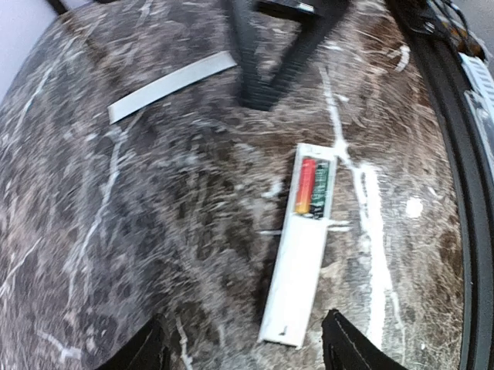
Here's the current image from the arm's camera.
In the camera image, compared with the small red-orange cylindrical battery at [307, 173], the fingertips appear lower.
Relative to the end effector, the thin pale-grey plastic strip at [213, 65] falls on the left.
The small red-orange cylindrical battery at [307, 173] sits 12.9 centimetres from the gripper's fingertips.
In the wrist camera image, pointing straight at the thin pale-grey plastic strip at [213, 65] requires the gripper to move up.
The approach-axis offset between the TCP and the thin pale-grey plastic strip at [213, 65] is 24.4 centimetres.
